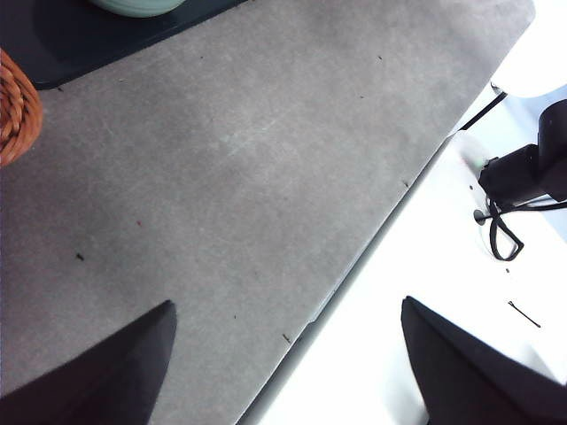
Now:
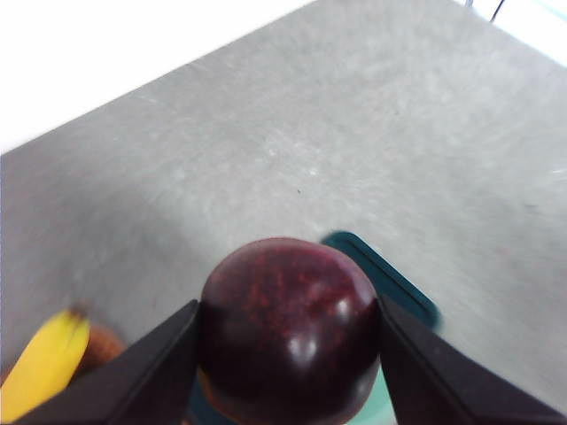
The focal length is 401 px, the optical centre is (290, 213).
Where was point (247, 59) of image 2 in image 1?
out of view
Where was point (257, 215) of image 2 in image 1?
out of view
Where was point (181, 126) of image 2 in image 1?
out of view
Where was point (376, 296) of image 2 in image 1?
on the gripper
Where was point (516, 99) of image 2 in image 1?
out of view
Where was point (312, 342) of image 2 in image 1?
out of view
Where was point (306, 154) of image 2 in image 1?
out of view
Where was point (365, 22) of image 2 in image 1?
out of view
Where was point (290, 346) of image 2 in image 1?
out of view
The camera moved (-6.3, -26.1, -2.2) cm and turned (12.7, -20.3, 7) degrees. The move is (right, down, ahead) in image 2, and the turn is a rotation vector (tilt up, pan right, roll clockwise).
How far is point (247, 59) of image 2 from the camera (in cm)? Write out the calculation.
Match in image 1: out of view, so can't triangulate
Depth by eye ≈ 66.5 cm
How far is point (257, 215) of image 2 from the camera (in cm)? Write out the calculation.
Match in image 1: out of view, so can't triangulate
Depth by eye ≈ 51.3 cm
